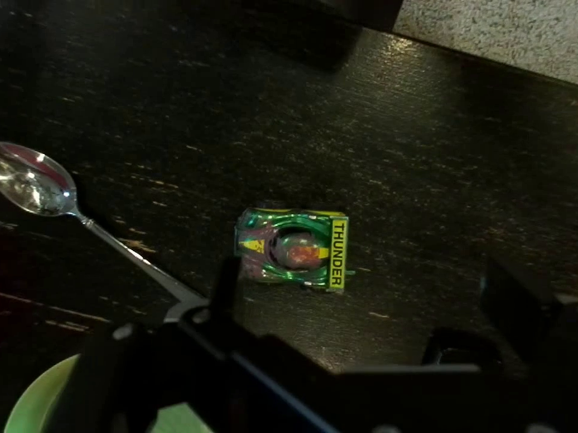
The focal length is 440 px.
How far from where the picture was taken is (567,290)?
34.8 cm

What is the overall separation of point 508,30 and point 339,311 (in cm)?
62.0

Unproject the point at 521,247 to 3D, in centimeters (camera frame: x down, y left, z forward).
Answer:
(2.4, -17.9, 34.4)

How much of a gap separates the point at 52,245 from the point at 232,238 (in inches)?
5.43

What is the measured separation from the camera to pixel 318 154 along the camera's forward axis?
0.334m

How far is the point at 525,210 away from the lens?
1.119 feet

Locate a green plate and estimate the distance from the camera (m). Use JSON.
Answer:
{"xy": [34, 397], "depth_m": 0.333}

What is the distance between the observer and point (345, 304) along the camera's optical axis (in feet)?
1.137

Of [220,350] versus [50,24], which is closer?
[220,350]

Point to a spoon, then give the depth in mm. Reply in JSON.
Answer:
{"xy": [27, 180], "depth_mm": 313}

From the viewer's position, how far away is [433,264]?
0.344m

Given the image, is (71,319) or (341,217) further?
(71,319)

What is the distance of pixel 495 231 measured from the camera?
13.49 inches

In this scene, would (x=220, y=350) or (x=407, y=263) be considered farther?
(x=407, y=263)

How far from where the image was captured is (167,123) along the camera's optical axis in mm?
329

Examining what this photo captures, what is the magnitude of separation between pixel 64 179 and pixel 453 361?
1.057 feet

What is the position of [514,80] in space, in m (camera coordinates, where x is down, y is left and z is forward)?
(-0.100, -0.167, 0.331)

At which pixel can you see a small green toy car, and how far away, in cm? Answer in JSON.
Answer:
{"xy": [289, 246], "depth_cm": 29.4}

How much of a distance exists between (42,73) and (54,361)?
22.2 cm

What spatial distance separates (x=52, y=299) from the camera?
13.40 inches
